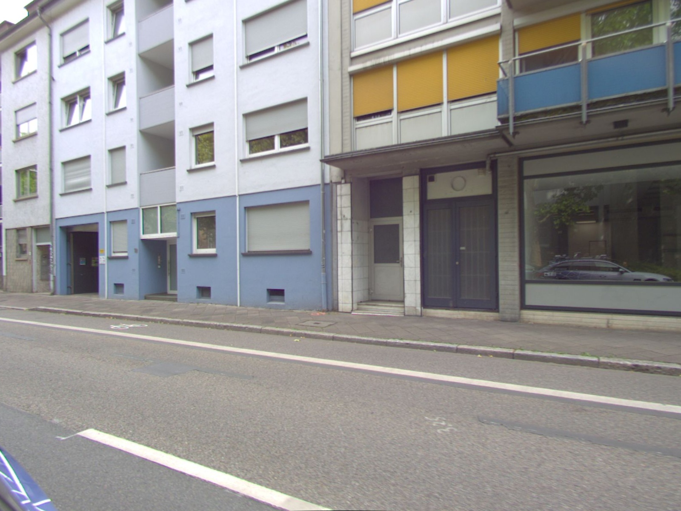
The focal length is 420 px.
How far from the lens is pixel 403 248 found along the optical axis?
11049 mm

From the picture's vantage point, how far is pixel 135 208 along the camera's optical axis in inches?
622

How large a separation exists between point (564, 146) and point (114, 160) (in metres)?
15.9

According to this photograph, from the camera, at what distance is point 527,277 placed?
344 inches

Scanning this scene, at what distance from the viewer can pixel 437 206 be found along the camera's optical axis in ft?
31.8

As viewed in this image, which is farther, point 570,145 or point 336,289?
point 336,289

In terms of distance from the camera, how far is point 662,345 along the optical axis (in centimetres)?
655

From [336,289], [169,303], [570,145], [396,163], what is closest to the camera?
[570,145]

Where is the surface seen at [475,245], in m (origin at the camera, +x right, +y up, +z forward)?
(2.97, 0.22, 9.30)

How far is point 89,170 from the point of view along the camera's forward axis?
17.7 meters

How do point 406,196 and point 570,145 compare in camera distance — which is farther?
point 406,196

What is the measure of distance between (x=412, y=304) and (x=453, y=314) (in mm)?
971

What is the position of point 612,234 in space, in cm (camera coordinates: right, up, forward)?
(1313, 96, 2036)

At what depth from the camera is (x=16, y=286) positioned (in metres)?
21.2

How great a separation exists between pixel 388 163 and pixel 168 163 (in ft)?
34.5

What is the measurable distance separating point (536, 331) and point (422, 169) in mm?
4248

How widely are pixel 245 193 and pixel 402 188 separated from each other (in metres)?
4.80

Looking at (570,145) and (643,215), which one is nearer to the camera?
(570,145)

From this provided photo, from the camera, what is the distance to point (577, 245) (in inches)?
1004

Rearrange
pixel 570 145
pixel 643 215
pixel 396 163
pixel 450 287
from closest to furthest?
pixel 570 145 < pixel 450 287 < pixel 396 163 < pixel 643 215

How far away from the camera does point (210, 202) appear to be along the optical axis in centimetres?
1364

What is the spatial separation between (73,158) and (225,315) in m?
12.0

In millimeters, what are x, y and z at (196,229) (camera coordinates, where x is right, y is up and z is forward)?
(-4838, 854, 14290)
